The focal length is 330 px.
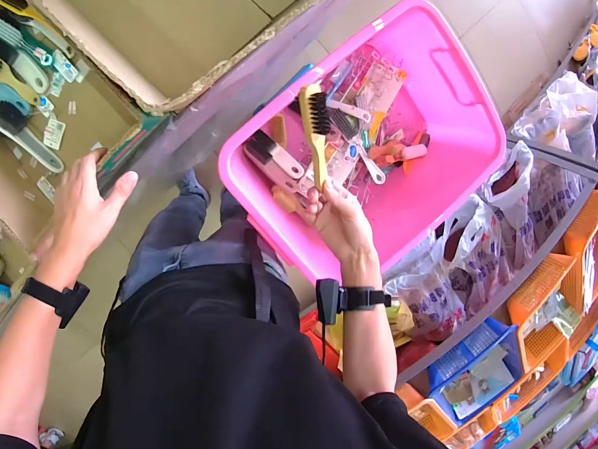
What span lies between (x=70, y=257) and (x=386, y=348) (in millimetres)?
436

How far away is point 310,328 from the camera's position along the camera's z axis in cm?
120.7

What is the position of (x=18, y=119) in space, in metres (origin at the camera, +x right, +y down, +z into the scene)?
(-0.478, -0.179, 0.385)

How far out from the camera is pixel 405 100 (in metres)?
0.815

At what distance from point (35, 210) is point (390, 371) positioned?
2.076 ft

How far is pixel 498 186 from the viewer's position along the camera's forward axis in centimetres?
111.6

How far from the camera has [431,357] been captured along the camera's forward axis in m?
0.829

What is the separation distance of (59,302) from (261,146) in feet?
1.900

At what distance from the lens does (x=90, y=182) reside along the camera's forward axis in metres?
0.339

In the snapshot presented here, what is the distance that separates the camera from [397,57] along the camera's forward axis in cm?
71.7

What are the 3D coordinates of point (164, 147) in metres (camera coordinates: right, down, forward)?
(-0.220, -0.127, 0.495)

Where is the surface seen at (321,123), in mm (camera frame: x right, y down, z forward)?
(32, -129, 410)

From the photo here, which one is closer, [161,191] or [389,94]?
[389,94]

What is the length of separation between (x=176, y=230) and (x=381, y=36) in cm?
69.3

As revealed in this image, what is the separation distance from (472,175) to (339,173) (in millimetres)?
339

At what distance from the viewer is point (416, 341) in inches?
52.69

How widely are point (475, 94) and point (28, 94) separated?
87.4cm

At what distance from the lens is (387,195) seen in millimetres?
795

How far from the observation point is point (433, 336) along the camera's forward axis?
1.342 m

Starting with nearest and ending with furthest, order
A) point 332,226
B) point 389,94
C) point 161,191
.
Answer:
point 332,226 → point 389,94 → point 161,191

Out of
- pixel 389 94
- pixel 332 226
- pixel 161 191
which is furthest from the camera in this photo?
pixel 161 191

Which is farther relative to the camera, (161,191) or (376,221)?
(161,191)
